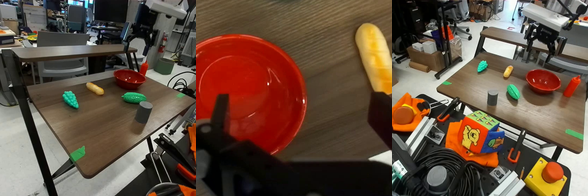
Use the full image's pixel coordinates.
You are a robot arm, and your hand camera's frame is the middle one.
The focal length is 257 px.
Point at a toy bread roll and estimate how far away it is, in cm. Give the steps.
Position in the image: (377, 60)
Edge pixels: (362, 24), (391, 94)
Size in the image = √((391 - 362)² + (94 - 24)²) = 76 px
True size ≈ 10.1 cm
Distance from the camera = focal length × true size / size in the image = 257 × 10.1 / 76 = 34.2 cm
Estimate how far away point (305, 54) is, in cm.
33.5
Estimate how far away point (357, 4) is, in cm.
32.0
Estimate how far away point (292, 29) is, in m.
0.324
